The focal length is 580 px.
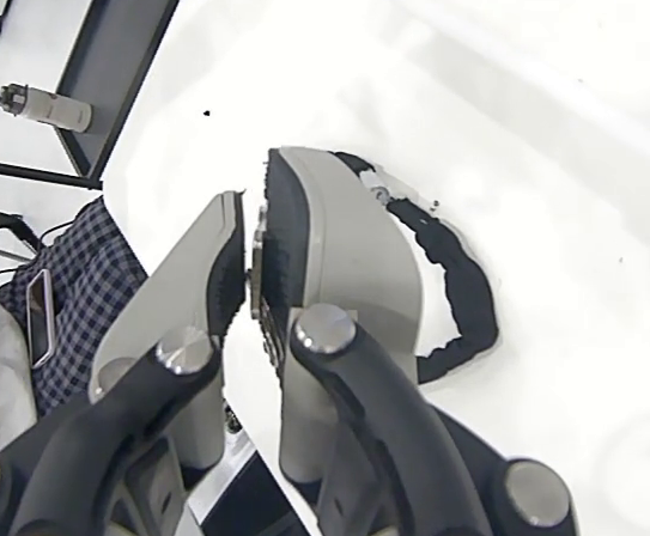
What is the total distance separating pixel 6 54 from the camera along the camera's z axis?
276.3 cm

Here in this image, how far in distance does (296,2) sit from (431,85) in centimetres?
20.1

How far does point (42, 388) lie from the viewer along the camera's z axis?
0.89 metres

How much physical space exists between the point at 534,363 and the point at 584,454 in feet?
0.20

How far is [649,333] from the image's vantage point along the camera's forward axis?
1.189 feet

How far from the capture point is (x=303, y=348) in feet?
0.28

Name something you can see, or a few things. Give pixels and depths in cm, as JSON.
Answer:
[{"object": "lock", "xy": [462, 291], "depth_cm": 41.8}]

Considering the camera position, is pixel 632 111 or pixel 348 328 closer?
pixel 348 328

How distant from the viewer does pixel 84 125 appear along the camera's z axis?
122.9 cm

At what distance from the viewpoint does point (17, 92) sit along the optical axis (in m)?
1.10

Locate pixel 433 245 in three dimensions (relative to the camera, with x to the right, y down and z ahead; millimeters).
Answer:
(78, -16, 431)

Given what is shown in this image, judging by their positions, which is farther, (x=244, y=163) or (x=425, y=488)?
(x=244, y=163)

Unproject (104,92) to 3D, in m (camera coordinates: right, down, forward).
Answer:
(-0.494, -0.385, 1.199)

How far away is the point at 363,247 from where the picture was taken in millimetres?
97

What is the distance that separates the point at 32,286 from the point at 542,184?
0.83m

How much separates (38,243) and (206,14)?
623 millimetres

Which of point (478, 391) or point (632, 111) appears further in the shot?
point (478, 391)

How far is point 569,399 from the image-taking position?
0.39 m
